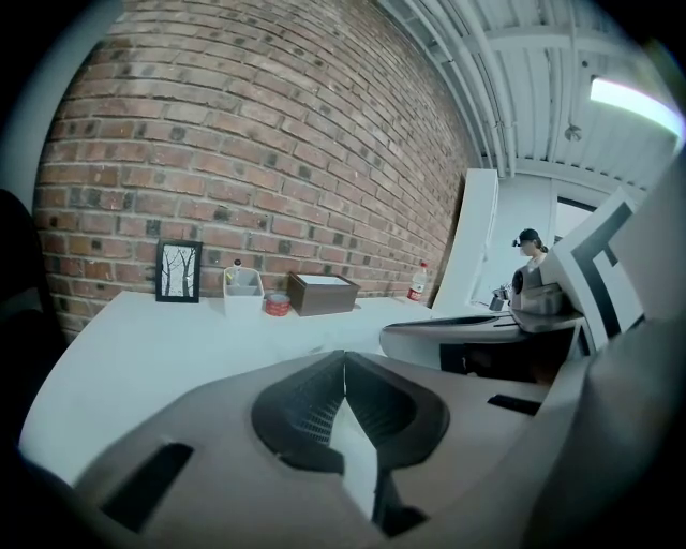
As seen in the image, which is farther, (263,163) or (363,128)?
(363,128)

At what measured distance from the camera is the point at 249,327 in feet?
1.028

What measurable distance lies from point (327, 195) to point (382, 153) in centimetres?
32.8

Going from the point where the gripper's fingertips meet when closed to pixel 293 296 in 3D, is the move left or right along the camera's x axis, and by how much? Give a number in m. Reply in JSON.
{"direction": "left", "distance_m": 0.156}

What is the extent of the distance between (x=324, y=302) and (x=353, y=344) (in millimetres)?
147

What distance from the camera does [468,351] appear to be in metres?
0.069

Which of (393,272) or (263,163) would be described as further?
(393,272)

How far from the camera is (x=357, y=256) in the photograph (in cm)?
65.6

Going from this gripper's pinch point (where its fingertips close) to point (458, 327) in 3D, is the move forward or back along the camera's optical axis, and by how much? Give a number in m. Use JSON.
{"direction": "back", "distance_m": 0.027}

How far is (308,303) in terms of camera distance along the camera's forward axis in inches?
16.65

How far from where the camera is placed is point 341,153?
47.3 cm

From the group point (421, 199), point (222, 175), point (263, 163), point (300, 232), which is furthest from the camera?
point (421, 199)

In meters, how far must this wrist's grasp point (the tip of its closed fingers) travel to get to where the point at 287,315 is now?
0.343

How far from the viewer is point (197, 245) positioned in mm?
312

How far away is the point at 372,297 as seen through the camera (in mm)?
799

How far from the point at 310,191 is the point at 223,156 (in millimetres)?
258

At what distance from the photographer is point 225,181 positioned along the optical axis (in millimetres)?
315

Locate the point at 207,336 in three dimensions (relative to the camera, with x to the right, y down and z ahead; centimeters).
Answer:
(-25.8, 12.1, 24.1)

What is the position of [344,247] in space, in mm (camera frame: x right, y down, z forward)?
(4, -96, 602)

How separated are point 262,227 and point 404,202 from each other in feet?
2.178

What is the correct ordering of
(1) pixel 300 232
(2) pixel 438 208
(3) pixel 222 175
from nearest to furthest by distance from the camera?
(3) pixel 222 175 < (1) pixel 300 232 < (2) pixel 438 208

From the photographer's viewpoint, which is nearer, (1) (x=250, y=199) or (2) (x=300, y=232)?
(1) (x=250, y=199)

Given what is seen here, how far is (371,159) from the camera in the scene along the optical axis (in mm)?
549

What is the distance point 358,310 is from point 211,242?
1.627 feet

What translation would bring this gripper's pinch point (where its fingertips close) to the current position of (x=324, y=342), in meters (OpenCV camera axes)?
(-0.051, 0.104, 0.235)

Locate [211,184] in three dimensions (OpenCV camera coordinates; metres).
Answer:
(-0.317, -0.211, 0.297)

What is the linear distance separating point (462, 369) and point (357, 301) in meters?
0.579
